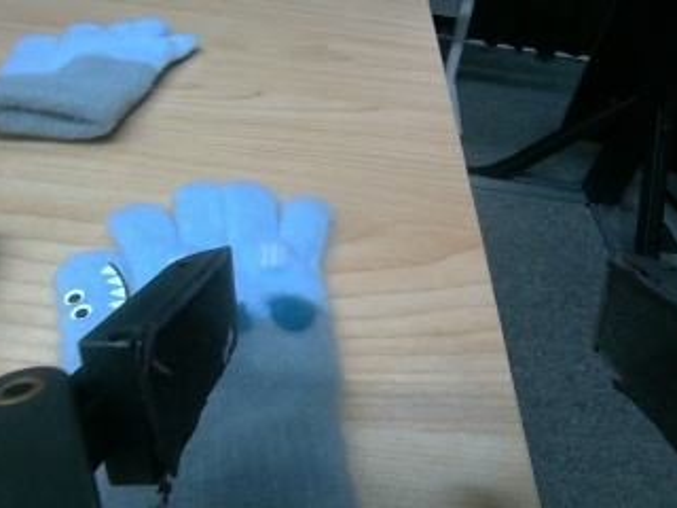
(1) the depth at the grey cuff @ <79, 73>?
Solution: about 21.8 cm
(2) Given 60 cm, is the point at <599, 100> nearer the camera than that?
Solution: no
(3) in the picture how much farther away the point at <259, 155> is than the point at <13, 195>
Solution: about 3.1 cm
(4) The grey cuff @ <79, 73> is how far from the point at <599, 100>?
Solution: about 124.9 cm
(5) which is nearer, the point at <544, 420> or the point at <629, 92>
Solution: the point at <544, 420>
